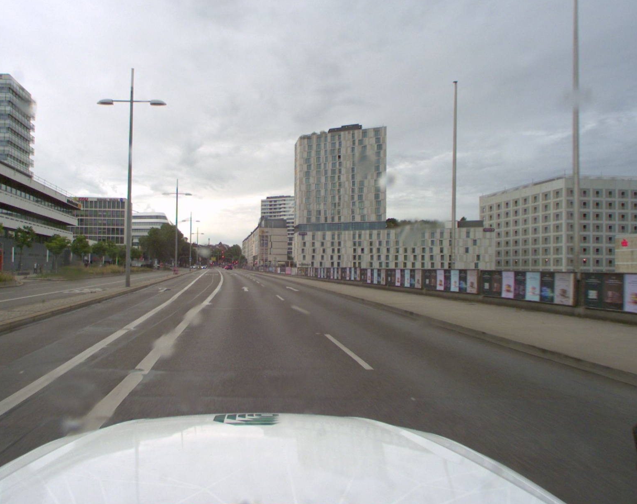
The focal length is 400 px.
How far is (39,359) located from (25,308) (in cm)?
794

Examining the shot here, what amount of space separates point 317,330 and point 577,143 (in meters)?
9.04

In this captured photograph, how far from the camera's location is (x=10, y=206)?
6109cm

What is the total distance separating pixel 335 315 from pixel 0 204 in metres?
70.4

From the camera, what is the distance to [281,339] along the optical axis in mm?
8472

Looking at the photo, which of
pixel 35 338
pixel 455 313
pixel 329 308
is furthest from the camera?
pixel 329 308

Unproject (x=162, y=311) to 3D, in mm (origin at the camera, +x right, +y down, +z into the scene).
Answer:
(-5460, 2061, 13126)

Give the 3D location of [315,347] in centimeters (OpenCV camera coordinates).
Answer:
(-11, 181, 780)

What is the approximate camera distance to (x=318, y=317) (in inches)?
493

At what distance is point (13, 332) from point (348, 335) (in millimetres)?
8251

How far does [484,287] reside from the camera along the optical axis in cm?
1551

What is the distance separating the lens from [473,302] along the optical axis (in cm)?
1615

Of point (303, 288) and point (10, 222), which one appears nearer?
point (303, 288)

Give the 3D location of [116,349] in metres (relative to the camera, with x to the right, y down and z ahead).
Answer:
(-3.76, 1.81, 6.86)

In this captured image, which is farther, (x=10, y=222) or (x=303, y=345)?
(x=10, y=222)

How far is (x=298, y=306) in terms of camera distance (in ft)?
51.0

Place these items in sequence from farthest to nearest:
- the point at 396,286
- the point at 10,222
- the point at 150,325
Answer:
1. the point at 10,222
2. the point at 396,286
3. the point at 150,325

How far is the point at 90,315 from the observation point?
11.8 m

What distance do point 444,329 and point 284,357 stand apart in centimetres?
530

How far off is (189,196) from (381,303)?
49.8 metres

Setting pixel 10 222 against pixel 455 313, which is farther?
pixel 10 222

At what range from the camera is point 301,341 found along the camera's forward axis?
8.39 meters

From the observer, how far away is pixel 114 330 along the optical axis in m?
9.19
